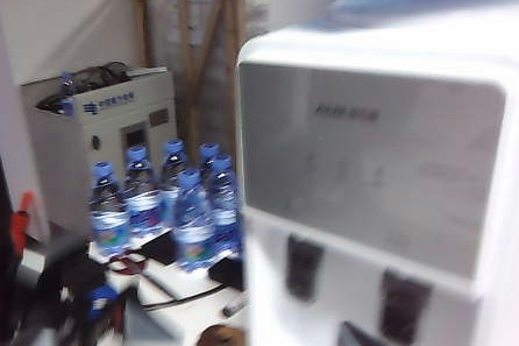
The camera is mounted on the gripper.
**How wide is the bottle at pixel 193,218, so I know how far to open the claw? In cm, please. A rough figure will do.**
About 6cm, judging by the image.

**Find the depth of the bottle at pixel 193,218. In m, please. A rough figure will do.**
0.82m or so.

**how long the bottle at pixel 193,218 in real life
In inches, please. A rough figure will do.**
I'd say 6in.

